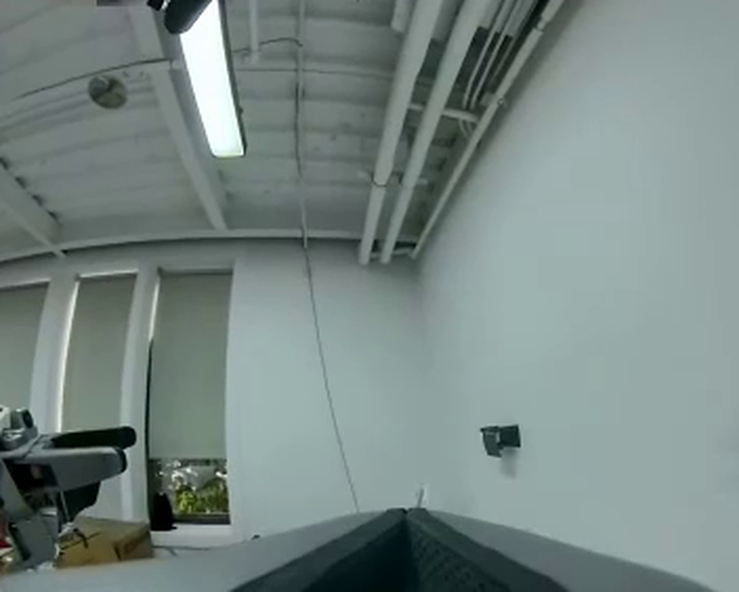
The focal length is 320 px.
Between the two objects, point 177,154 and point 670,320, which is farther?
point 177,154

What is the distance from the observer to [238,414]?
2138mm

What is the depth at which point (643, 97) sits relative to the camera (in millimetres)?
659

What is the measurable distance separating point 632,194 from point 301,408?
2249 millimetres

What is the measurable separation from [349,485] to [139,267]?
2554mm

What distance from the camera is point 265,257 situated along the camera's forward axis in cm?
271.9

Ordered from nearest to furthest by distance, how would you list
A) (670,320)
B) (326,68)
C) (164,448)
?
(670,320) < (326,68) < (164,448)

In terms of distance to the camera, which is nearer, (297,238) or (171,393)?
(171,393)

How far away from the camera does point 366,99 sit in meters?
1.791

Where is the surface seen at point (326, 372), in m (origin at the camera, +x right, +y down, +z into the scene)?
(-0.334, 0.575, 2.351)

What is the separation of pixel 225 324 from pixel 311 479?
4.726ft

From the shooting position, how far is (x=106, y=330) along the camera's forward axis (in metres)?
2.337

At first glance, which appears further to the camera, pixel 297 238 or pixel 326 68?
pixel 297 238

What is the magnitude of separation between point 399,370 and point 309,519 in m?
1.301

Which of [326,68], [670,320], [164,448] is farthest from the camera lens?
[164,448]

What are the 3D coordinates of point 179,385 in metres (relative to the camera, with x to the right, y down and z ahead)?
(-1.555, 0.675, 2.324)

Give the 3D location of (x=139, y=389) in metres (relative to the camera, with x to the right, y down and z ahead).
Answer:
(-1.851, 0.678, 2.185)

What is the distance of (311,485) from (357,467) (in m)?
0.359

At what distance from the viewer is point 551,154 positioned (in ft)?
3.585

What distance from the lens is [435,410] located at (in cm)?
220.2

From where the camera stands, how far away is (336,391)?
229.5 cm

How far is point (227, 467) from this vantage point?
6.441 ft

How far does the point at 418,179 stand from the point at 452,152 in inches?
17.00
